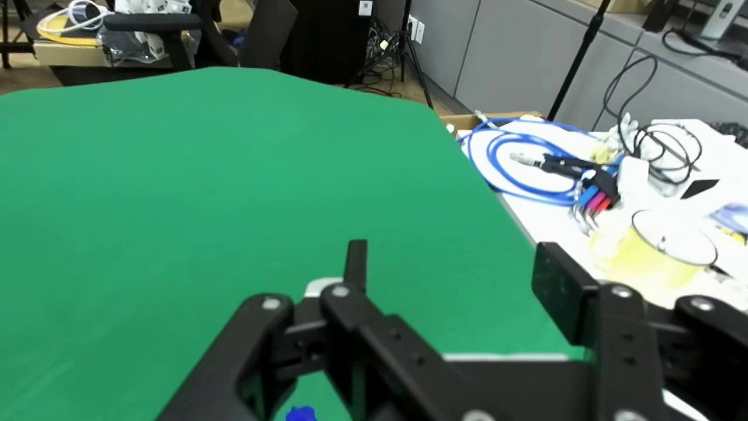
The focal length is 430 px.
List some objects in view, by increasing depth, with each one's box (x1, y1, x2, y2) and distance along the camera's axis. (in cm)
1. yellow tape roll: [605, 210, 717, 304]; 47.2 cm
2. white object: [618, 156, 650, 202]; 66.4 cm
3. blue cable: [458, 118, 598, 207]; 66.6 cm
4. white cable: [37, 0, 113, 34]; 136.2 cm
5. black cable: [662, 28, 742, 61]; 136.7 cm
6. cardboard box: [439, 112, 542, 130]; 136.9 cm
7. black tripod: [547, 0, 611, 121]; 146.2 cm
8. black office chair: [52, 0, 297, 85]; 223.6 cm
9. black tripod: [345, 0, 434, 109]; 250.4 cm

